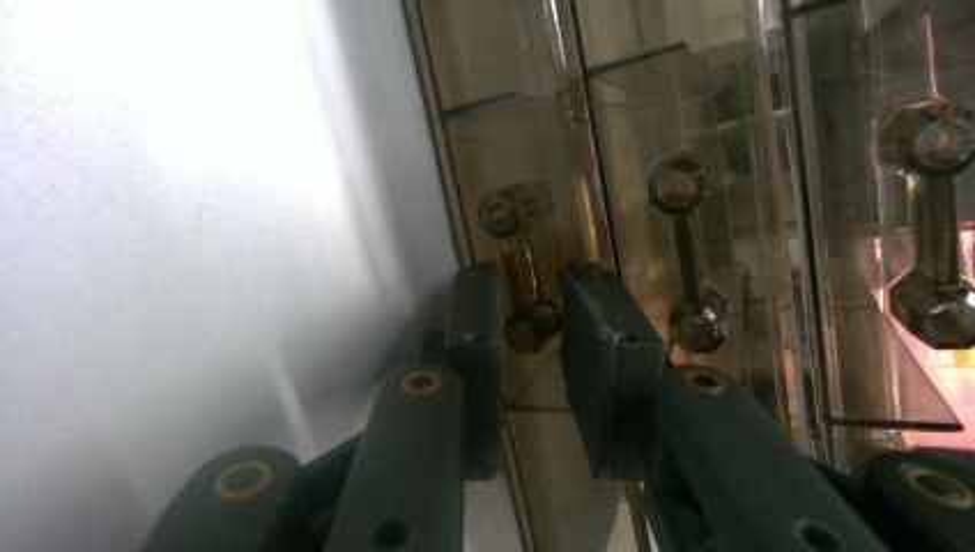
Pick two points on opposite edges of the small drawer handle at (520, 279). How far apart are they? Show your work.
True size ≈ 3.0 cm
Edges: (505, 186), (533, 352)
Size in pixels = √((533 - 505)² + (352 - 186)²) = 168 px
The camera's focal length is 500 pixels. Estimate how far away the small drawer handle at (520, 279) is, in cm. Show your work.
Depth = focal length · true size / size in pixels = 500 · 3.0 / 168 = 8.9 cm
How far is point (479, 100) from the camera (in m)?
0.105
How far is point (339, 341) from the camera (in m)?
0.085
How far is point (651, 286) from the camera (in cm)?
8.1
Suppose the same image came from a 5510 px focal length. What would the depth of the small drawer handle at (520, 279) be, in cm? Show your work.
Depth = focal length · true size / size in pixels = 5510 · 3.0 / 168 = 98.4 cm
